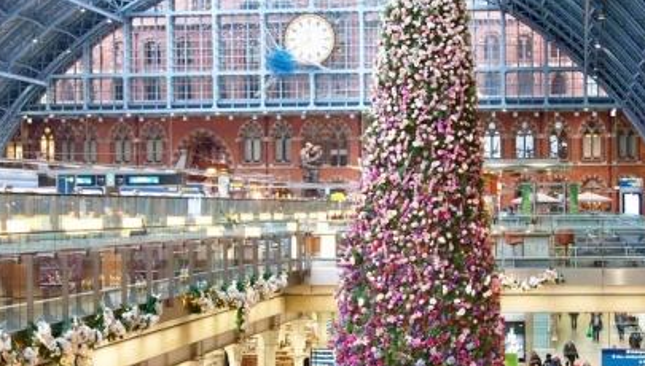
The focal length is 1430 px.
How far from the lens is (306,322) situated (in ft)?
136

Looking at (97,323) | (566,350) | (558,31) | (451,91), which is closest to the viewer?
(451,91)

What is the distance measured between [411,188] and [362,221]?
2.51 feet

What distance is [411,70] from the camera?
1677 centimetres

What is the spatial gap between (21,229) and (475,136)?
27.9ft

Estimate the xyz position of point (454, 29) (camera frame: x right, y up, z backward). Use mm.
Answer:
(1574, 1829, -16915)

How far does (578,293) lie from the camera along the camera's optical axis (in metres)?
40.5

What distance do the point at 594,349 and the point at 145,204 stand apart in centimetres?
3189

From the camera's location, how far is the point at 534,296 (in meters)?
40.4

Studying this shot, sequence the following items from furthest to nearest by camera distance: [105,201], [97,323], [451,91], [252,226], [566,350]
[566,350], [252,226], [105,201], [97,323], [451,91]

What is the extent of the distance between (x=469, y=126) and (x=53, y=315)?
624 centimetres

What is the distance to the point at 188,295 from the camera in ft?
87.7

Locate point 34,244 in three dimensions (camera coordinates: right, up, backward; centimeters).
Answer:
(-385, -82, -1918)

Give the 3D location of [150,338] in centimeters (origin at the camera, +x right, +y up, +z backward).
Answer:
(-299, -270, -2492)

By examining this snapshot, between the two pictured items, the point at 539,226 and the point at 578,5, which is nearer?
the point at 539,226

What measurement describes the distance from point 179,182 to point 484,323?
1685 inches

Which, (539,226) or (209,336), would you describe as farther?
(539,226)

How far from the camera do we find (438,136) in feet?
54.9

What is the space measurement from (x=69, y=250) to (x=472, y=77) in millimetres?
6587

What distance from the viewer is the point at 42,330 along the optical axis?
18.2 m

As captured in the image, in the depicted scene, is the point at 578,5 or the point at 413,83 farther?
the point at 578,5

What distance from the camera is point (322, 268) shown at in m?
38.4

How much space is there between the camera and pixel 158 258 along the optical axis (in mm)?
24646
